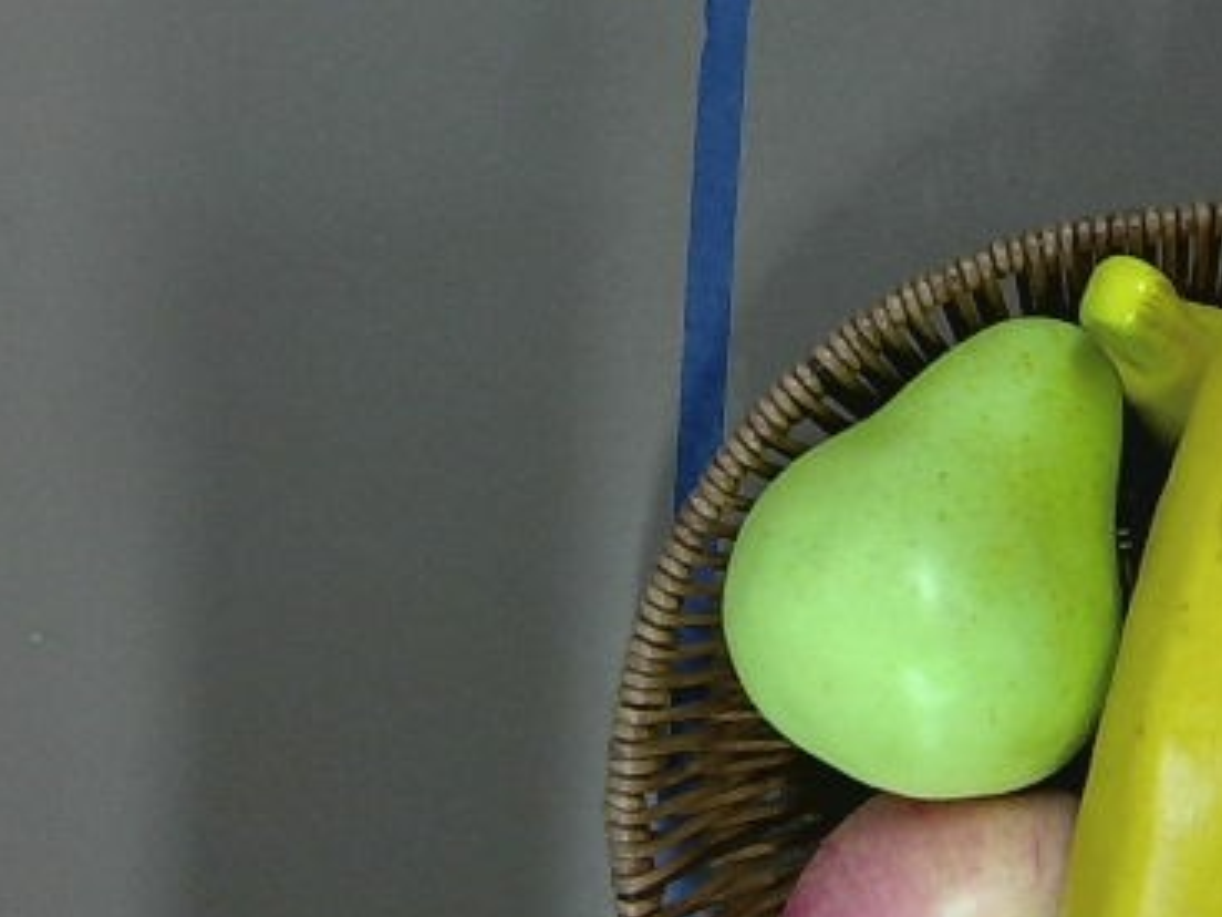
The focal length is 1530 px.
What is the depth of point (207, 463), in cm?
33.6
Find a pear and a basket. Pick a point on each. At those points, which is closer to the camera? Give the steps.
Pear: pixel (924, 556), depth ≈ 25.4 cm
Basket: pixel (698, 789), depth ≈ 30.7 cm
Comparison: 25.4 < 30.7
Closer to the camera: pear
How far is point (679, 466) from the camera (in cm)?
33.3
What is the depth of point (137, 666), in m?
0.337
